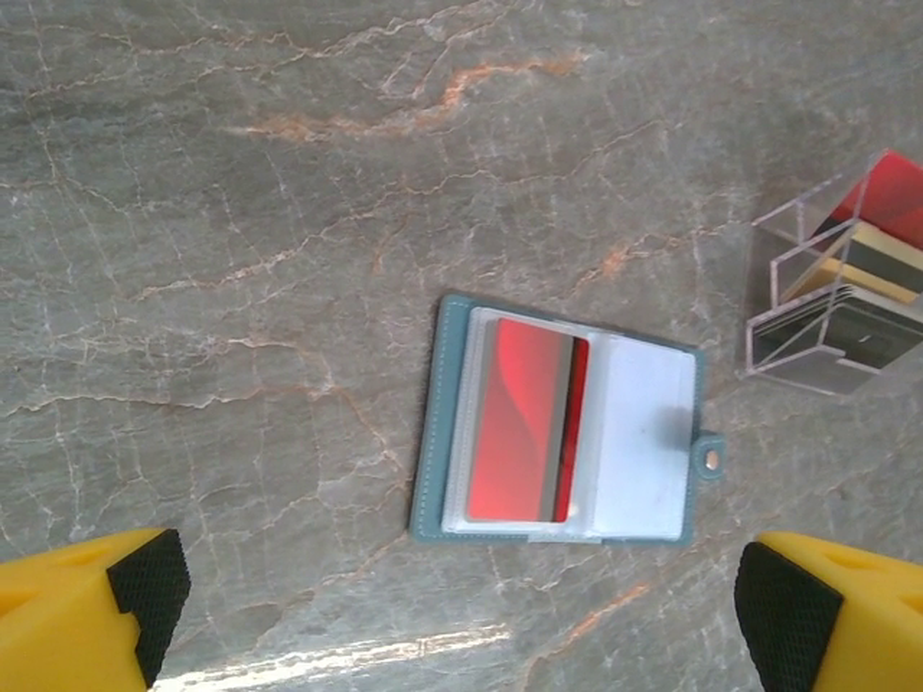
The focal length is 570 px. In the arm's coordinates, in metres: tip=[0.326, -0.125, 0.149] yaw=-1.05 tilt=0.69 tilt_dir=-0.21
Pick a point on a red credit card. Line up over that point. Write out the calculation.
Red credit card: pixel (527, 402)
Where the gripper would land: (290, 454)
Error right in the image ≈ 0.100 m
Error up in the image ≈ 0.016 m
Image right, in the arm's axes = (cos(yaw), sin(yaw)) = (cos(-1.05), sin(-1.05)) = (0.498, -0.867)
Image up, in the arm's axes = (-sin(yaw), cos(yaw)) = (0.867, 0.498)
Move = error right * image right + error up * image up = 0.100 * (0.498, -0.867) + 0.016 * (0.867, 0.498) = (0.064, -0.079) m
New position = tip + move = (0.326, -0.125) + (0.064, -0.079) = (0.390, -0.204) m
Distance to move = sqrt(0.064^2 + (-0.079)^2) = 0.102 m
Already lined up (within 0.02 m)? 0.102 >= 0.02, so no
